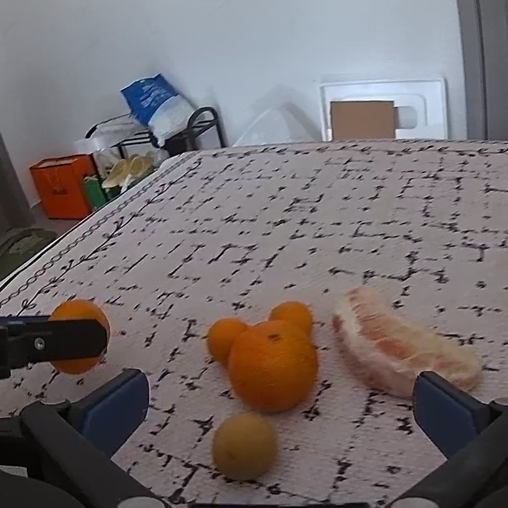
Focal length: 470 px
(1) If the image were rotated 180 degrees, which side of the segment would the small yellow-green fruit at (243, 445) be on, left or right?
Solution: right
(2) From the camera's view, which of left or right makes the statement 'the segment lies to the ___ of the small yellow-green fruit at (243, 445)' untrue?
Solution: left
